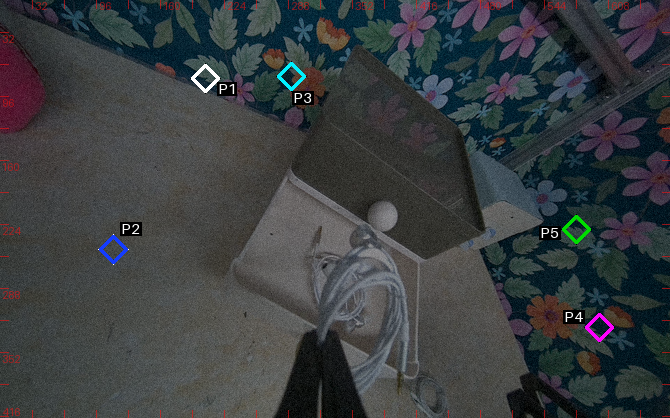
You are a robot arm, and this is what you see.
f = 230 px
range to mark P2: 26 centimetres
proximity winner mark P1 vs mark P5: Mark P1
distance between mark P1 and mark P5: 88 centimetres
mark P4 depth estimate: 50 centimetres
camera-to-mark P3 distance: 47 centimetres
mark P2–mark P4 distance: 88 centimetres
